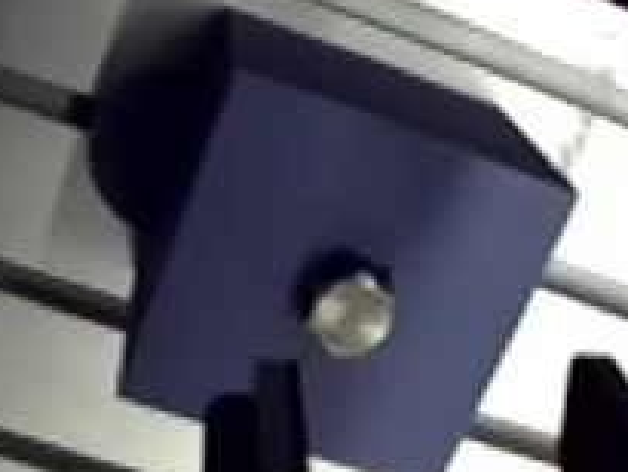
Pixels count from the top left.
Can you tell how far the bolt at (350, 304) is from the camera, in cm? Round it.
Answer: 23
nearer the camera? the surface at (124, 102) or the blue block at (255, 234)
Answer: blue block at (255, 234)
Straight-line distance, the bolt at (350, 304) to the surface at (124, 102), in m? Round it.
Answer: 0.09
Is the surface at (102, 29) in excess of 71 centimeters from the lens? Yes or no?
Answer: No.
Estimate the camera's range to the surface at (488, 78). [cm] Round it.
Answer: 30
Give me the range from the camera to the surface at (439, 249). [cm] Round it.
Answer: 24
